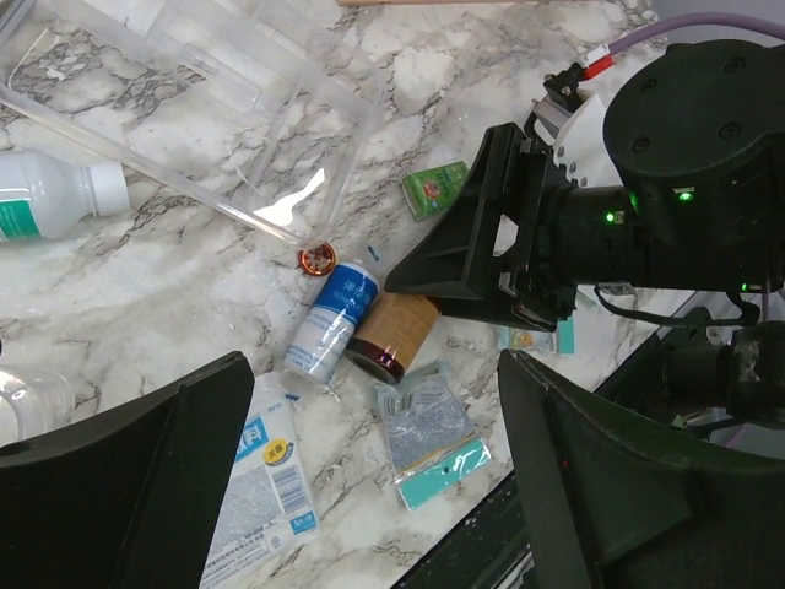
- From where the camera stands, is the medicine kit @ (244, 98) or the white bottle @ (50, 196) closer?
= white bottle
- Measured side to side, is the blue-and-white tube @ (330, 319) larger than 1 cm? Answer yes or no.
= yes
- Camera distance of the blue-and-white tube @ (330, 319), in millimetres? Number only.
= 310
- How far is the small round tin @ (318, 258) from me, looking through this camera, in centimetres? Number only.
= 33.6
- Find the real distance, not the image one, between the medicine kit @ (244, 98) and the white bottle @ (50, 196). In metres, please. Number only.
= 0.145
